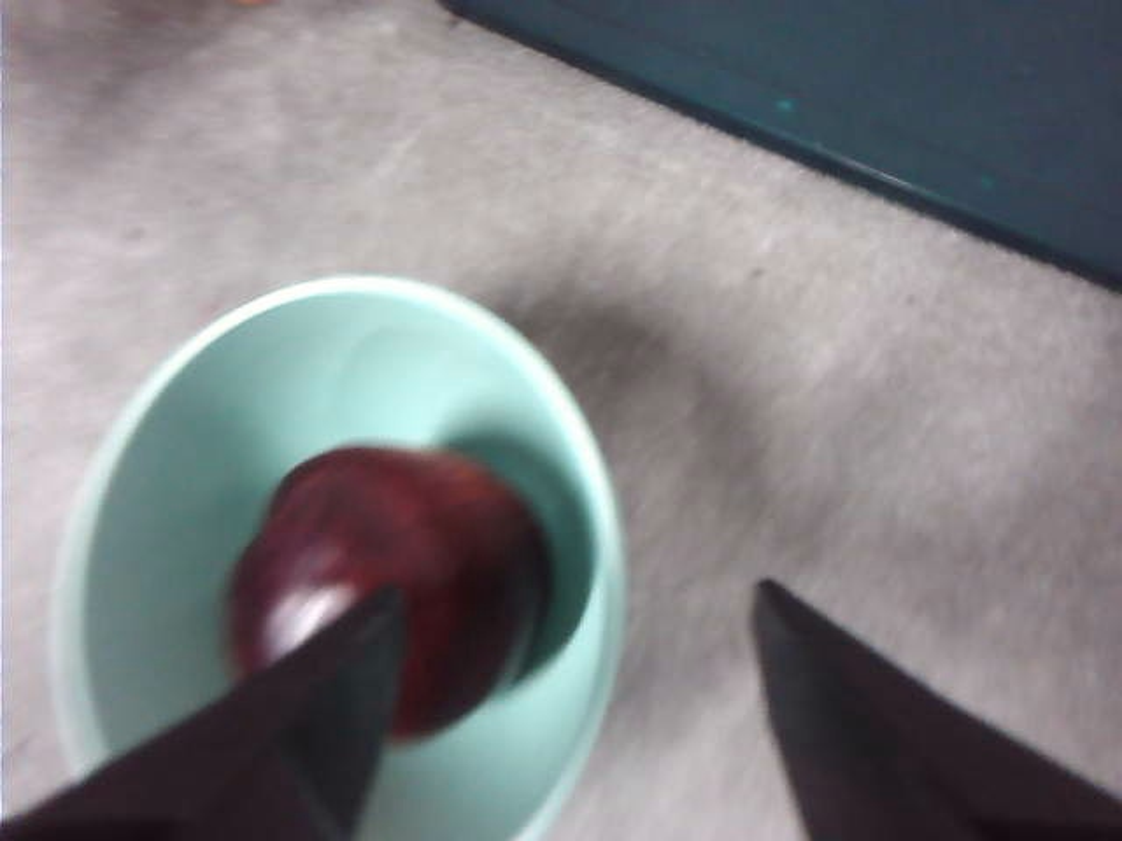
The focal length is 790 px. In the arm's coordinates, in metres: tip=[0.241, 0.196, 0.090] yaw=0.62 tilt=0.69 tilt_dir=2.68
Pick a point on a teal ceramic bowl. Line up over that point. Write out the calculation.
Teal ceramic bowl: at (337, 360)
Spot straight below the gripper: (619, 607)
Gap right in the picture ≈ -0.069 m
Gap up in the picture ≈ 0.054 m
Picture right, in the arm's axes = (cos(yaw), sin(yaw)) = (cos(0.62), sin(0.62)) = (0.814, 0.581)
Picture up, in the arm's axes = (-sin(yaw), cos(yaw)) = (-0.581, 0.814)
Move = gap right * picture right + gap up * picture up = -0.069 * (0.814, 0.581) + 0.054 * (-0.581, 0.814) = (-0.088, 0.004) m
New position = tip + move = (0.241, 0.196) + (-0.088, 0.004) = (0.153, 0.200) m
Length of the move = sqrt((-0.088)^2 + 0.004^2) = 0.088 m
Lined up already (within 0.02 m)? 0.088 >= 0.02, so no
